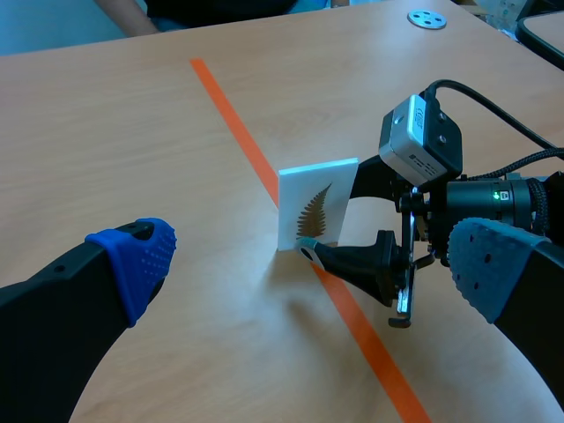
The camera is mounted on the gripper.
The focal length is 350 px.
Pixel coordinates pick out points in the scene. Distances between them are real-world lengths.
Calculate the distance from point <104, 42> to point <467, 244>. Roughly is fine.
23 in.
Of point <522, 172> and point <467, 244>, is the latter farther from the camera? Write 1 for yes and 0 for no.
0
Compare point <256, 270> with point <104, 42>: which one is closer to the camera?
Point <256, 270>.
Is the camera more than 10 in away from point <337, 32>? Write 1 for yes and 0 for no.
1
